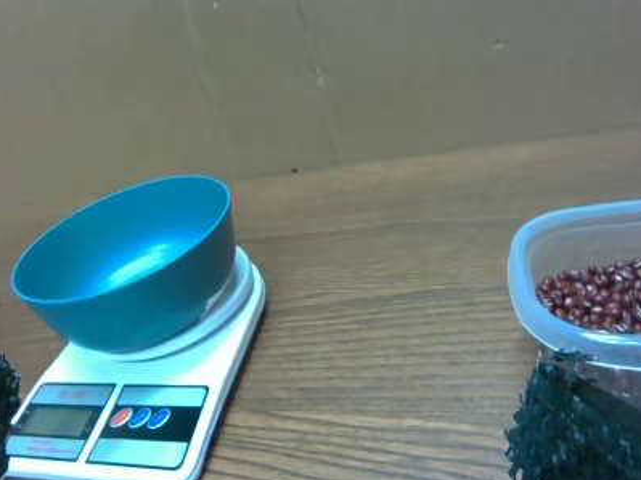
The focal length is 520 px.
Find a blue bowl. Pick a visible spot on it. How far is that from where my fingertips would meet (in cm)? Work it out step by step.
Where the fingertips would meet: pixel (272, 388), depth: about 9.5 cm
Blue bowl: pixel (161, 238), depth: about 46.7 cm
Forward = object depth - fingertip depth = 46.7 - 9.5 = 37.2 cm
Right of the fingertips: about -10.0 cm
Down from the fingertips: about 0.3 cm
Straight-line distance = sqrt(forward^2 + right^2 + down^2) = sqrt(37.2^2 + (-10.0)^2 + 0.3^2) = 38.5 cm
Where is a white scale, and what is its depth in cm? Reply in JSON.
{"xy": [114, 421], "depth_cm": 33.4}
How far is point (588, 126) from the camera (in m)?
0.541
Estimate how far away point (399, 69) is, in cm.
56.9
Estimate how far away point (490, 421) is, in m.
0.283
